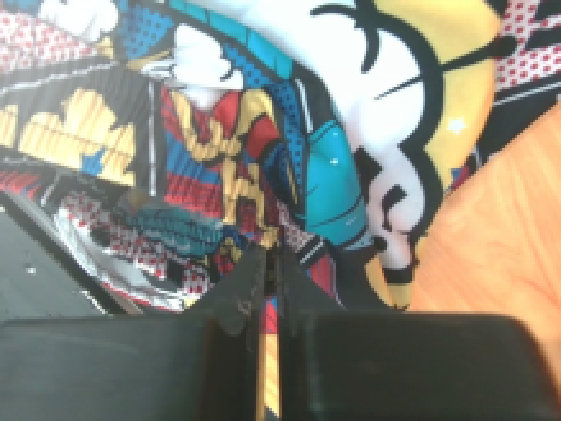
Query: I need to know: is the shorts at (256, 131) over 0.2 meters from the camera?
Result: no
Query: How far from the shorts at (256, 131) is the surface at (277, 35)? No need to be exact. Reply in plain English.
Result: Roughly 0.03 meters in a straight line.
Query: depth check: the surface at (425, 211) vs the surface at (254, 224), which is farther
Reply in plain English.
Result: Looks like the surface at (425, 211).
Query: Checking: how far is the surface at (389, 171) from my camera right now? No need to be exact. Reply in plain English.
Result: Maybe 0.15 meters.
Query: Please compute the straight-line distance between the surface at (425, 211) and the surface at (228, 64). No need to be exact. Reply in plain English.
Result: Best guess: 0.10 meters.
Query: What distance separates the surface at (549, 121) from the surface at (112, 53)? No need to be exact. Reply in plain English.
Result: roughly 0.17 meters
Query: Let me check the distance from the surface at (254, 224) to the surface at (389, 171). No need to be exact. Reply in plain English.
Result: About 0.06 meters apart.
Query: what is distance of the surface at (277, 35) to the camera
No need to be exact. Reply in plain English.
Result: Approximately 0.13 meters.
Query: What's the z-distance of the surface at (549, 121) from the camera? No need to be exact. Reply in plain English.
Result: Estimated at 0.16 meters.
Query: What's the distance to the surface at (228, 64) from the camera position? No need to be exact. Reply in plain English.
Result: The camera is 0.13 meters from the surface at (228, 64).
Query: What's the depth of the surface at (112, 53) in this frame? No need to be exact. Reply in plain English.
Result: Depth: 0.12 meters.
